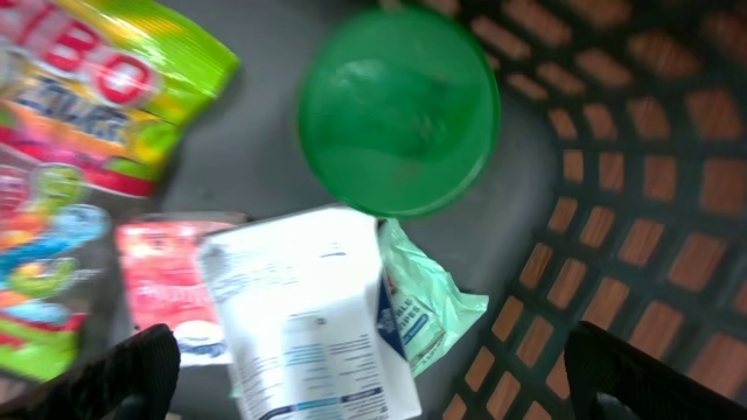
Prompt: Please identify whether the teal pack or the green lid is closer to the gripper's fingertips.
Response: the green lid

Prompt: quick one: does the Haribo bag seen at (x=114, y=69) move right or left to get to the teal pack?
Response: right

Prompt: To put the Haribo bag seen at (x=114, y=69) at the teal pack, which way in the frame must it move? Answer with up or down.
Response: down

